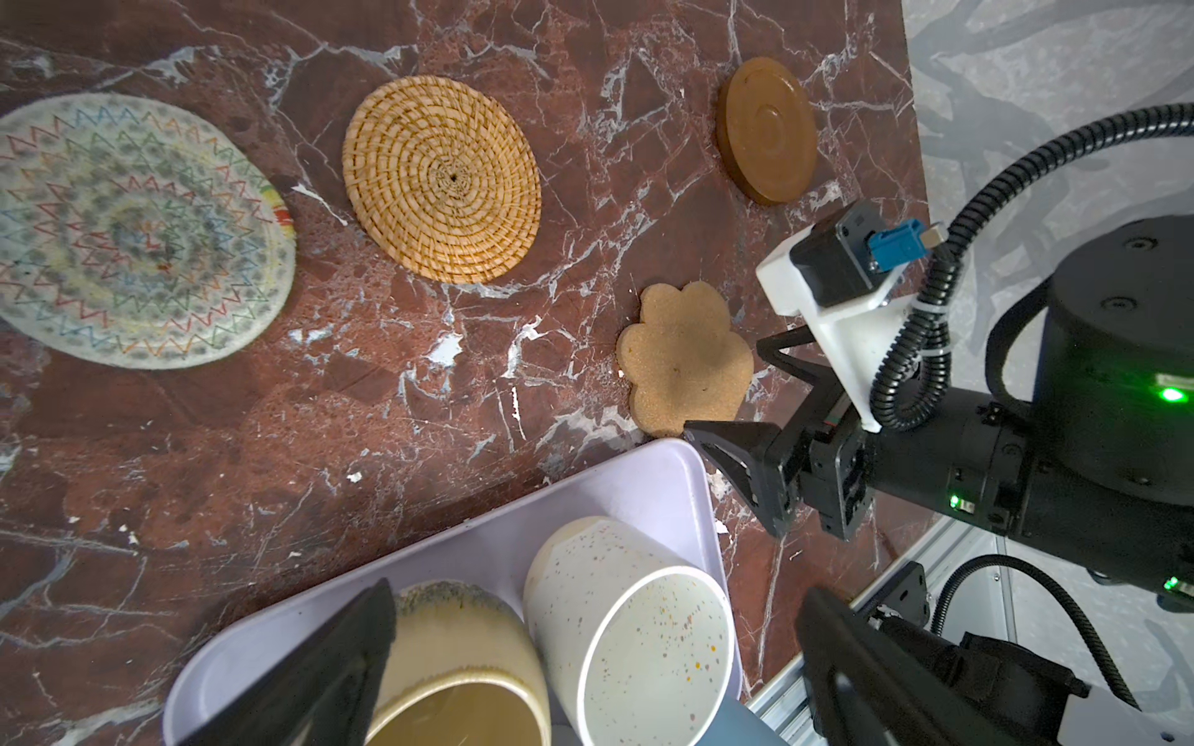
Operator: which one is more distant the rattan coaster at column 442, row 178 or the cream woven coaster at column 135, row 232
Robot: the rattan coaster
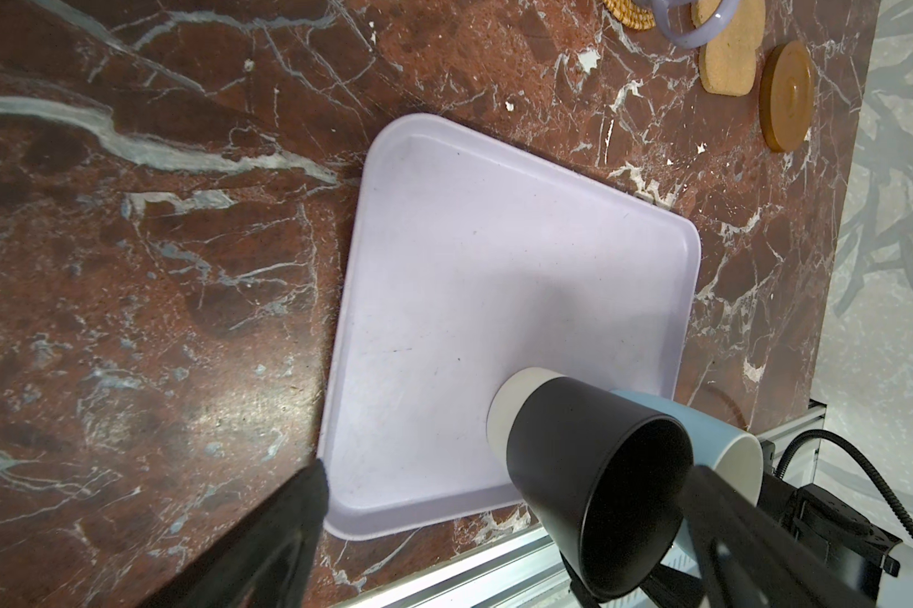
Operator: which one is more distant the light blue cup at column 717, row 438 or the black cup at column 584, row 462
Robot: the light blue cup
